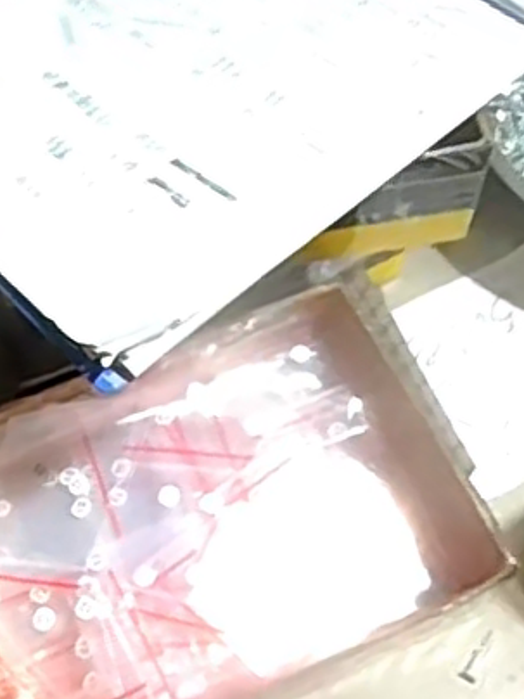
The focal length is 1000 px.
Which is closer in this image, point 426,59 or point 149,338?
point 149,338

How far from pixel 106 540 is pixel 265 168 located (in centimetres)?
19.2

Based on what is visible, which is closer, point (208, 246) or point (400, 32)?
point (208, 246)

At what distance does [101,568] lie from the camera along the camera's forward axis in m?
0.474

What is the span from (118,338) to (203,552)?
132mm

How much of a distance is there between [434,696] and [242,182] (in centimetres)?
26.6

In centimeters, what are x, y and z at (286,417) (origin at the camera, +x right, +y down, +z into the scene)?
(1.2, 3.6, 53.7)

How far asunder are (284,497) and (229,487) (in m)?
0.029

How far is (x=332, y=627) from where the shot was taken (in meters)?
0.485

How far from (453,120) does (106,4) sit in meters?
0.186

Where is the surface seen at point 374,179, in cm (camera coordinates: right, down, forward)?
(5.0, -7.6, 45.7)

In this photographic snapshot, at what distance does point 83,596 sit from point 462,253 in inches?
12.83

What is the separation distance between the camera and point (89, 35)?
0.504m

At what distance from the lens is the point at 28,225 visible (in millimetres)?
443

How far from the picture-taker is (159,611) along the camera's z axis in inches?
18.53

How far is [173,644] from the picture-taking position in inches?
18.38

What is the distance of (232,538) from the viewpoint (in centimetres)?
49.1

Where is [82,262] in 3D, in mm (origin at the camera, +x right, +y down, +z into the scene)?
(-79, -38, 433)

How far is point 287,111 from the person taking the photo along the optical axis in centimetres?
47.6

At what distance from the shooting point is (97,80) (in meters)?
0.487

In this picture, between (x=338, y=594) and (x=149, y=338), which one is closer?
(x=149, y=338)
